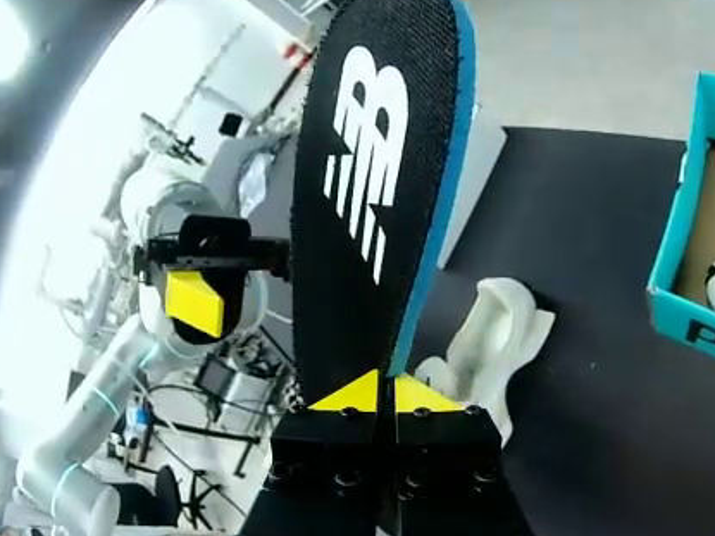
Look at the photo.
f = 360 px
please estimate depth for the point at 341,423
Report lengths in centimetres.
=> 8.5 cm
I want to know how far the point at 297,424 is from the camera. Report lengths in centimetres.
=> 8.2 cm
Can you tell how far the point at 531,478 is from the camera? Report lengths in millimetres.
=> 379 mm
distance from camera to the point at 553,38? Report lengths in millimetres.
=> 1611 mm
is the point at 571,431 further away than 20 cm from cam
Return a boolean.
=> True
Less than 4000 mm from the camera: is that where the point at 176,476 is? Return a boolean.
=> True
